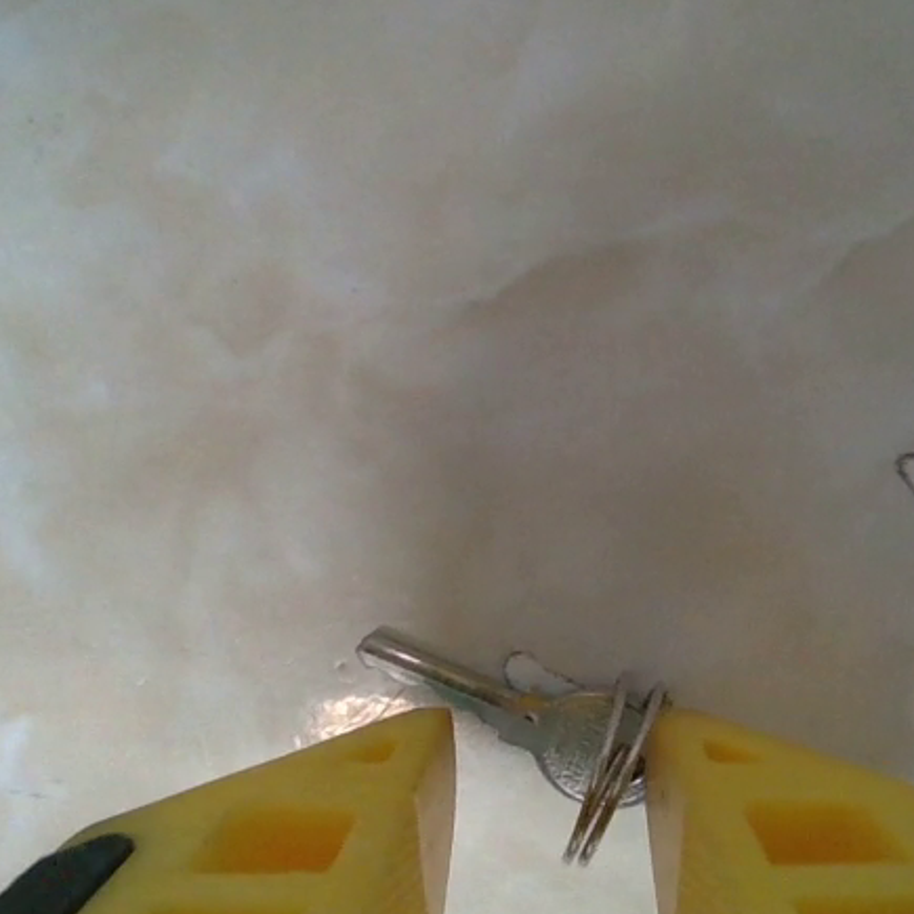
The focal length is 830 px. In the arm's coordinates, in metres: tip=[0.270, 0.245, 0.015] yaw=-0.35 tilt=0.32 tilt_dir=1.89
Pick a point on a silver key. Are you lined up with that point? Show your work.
Silver key: pixel (505, 692)
Where the gripper would land: (563, 718)
Error right in the image ≈ -0.007 m
Error up in the image ≈ 0.003 m
Image right, in the arm's axes = (cos(yaw), sin(yaw)) = (cos(-0.35), sin(-0.35)) = (0.939, -0.343)
Image up, in the arm's axes = (-sin(yaw), cos(yaw)) = (0.343, 0.939)
Move = error right * image right + error up * image up = -0.007 * (0.939, -0.343) + 0.003 * (0.343, 0.939) = (-0.006, 0.005) m
Goal = tip + move = (0.270, 0.245) + (-0.006, 0.005) = (0.264, 0.250) m
Distance to move = sqrt((-0.006)^2 + 0.005^2) = 0.008 m
Lined up (within 0.02 m)? 0.008 < 0.02, so yes
